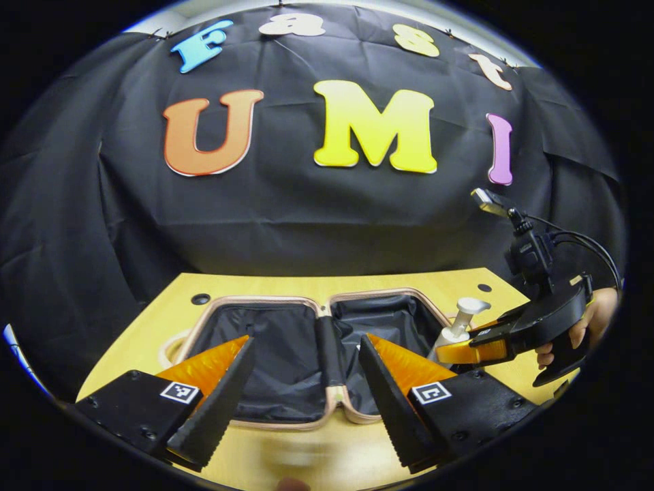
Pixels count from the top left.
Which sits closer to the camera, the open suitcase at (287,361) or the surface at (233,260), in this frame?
The open suitcase at (287,361) is closest.

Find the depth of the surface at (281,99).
Around 41.9 cm.

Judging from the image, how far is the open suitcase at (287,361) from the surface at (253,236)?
The distance is about 36.9 cm.

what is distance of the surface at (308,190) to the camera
50.4 cm from the camera.

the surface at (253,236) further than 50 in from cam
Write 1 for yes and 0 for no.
0

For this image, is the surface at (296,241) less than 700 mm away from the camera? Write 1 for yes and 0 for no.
1

